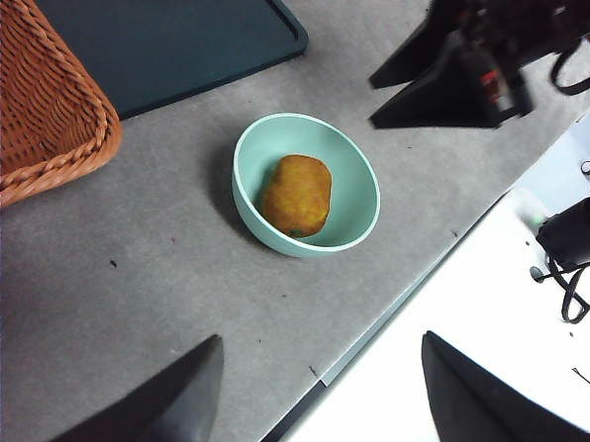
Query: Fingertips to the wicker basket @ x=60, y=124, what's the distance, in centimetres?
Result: It measures 26 cm.
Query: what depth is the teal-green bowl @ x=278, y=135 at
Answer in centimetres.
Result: About 38 cm from the camera.
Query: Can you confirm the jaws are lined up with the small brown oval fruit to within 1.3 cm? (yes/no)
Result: No.
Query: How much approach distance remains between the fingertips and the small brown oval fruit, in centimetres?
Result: Approx. 22 cm.
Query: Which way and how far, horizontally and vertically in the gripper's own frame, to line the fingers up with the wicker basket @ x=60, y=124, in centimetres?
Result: It's 17 cm left and 4 cm up.
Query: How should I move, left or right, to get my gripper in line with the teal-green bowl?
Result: It's left for the teal-green bowl.
